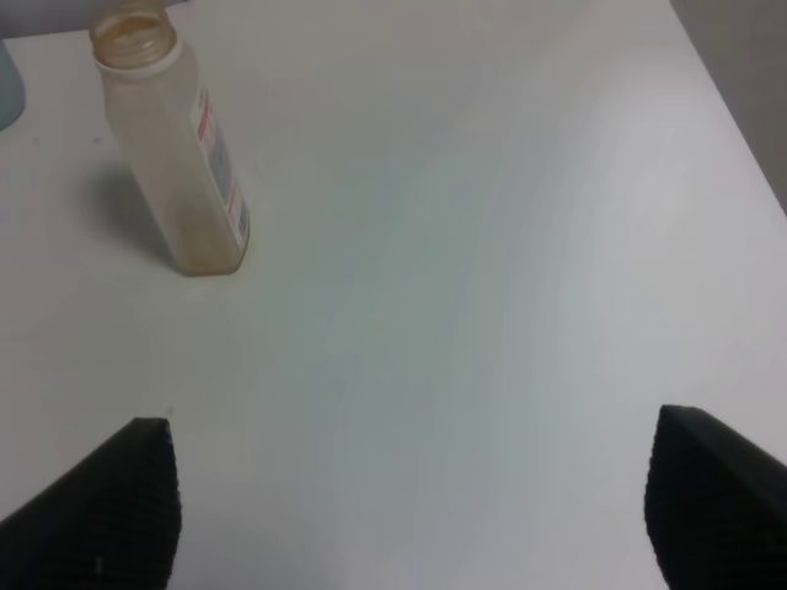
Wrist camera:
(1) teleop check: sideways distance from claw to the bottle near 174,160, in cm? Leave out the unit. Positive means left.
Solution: 10.4
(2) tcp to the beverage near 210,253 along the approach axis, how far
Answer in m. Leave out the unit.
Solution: 0.280
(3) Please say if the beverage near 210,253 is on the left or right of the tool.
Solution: left
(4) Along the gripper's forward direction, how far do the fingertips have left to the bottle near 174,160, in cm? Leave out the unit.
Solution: 24.5
